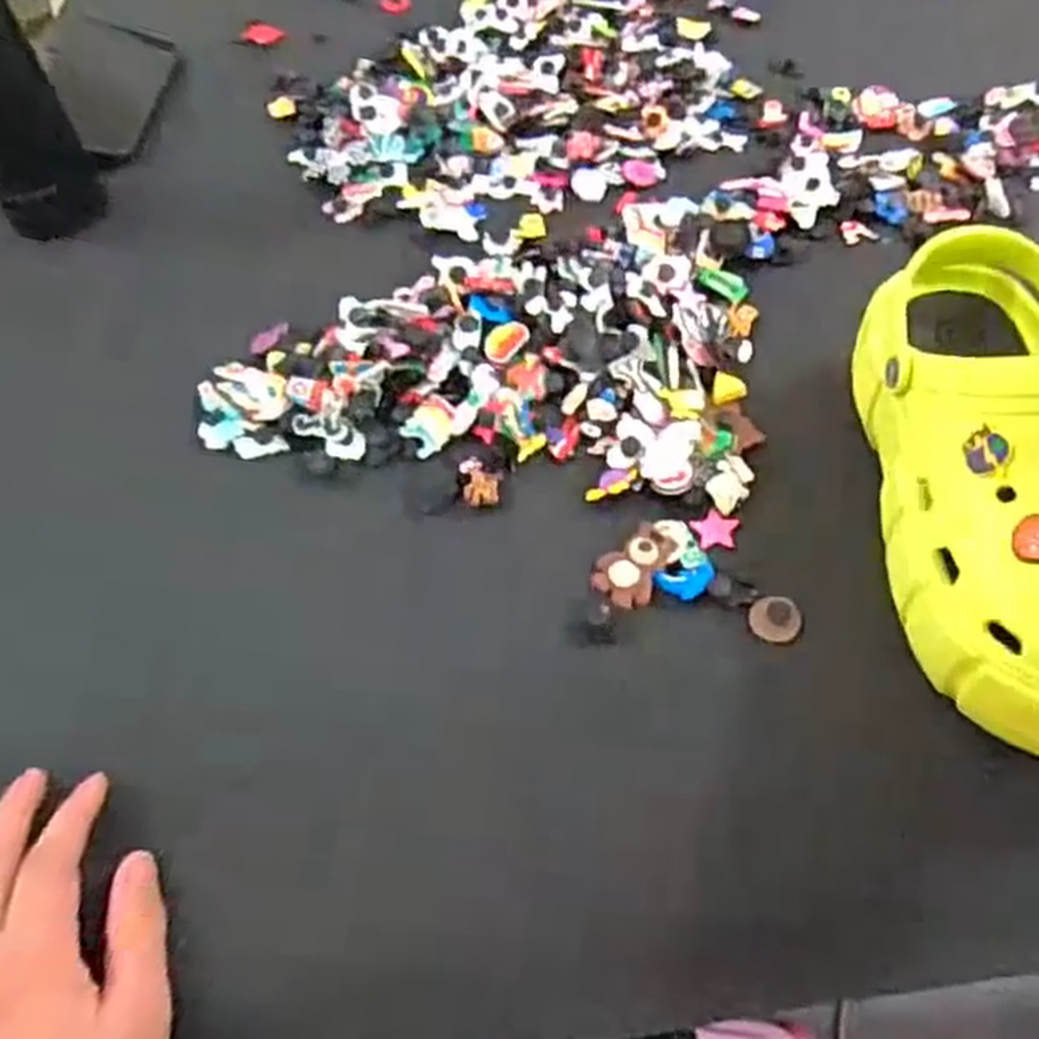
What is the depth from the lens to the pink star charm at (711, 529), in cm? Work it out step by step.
Edge pixels: (688, 525), (741, 525)
Real size across the line of sight ~ 2.7 cm
Size in the image = 741 - 688 = 53 px
Focal length ~ 960 px
Depth = focal length * real size / size in the image = 960 * 2.7 / 53 = 48.9 cm
